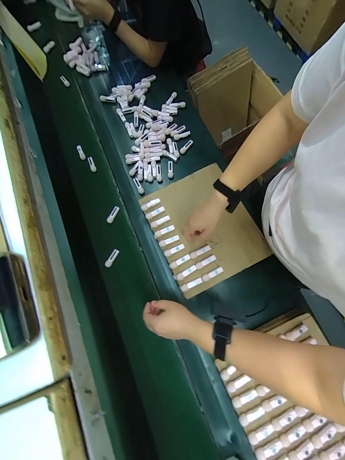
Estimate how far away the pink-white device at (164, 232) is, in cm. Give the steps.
Edge pixels: (154, 236), (174, 226)
True span ≈ 7.0 cm
Span in pixels = √((174 - 154)² + (236 - 226)²) = 22 px
Focal length ≈ 180 px
Depth = focal length × true span / span in pixels = 180 × 7.0 / 22 = 57.3 cm
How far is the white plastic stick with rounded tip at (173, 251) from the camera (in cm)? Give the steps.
Edge pixels: (164, 255), (184, 246)
True span ≈ 6.7 cm
Span in pixels = √((184 - 164)² + (255 - 246)²) = 22 px
Depth = focal length × true span / span in pixels = 180 × 6.7 / 22 = 54.8 cm
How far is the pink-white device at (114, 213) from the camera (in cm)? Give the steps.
Edge pixels: (118, 206), (108, 223)
True span ≈ 7.1 cm
Span in pixels = √((118 - 108)² + (223 - 206)²) = 20 px
Depth = focal length × true span / span in pixels = 180 × 7.1 / 20 = 63.9 cm
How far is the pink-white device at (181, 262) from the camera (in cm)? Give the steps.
Edge pixels: (170, 267), (189, 255)
True span ≈ 7.0 cm
Span in pixels = √((189 - 170)² + (267 - 255)²) = 22 px
Depth = focal length × true span / span in pixels = 180 × 7.0 / 22 = 57.3 cm
